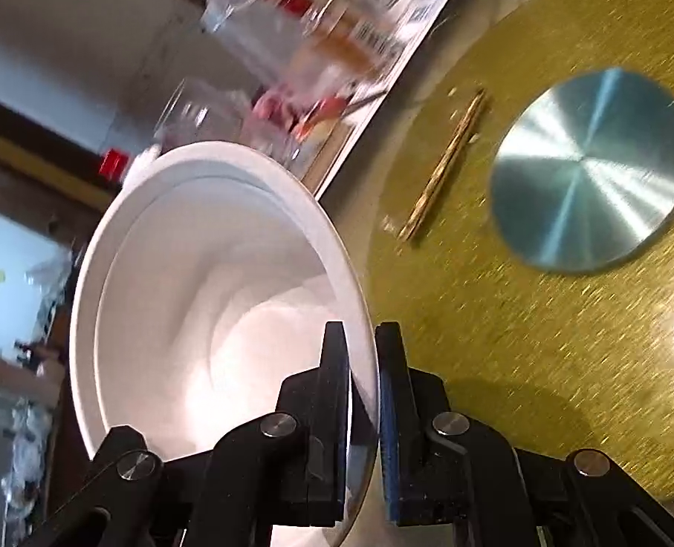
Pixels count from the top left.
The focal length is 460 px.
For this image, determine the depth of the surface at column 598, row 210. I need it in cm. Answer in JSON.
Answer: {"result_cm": 18}
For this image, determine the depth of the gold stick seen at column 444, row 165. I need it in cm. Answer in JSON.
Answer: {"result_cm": 28}
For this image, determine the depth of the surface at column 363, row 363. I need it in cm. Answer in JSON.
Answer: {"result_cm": 10}
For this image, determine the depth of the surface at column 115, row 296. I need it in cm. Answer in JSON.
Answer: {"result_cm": 19}
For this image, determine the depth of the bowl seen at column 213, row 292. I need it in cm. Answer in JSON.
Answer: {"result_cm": 19}
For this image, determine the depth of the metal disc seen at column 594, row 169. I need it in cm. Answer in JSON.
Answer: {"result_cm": 19}
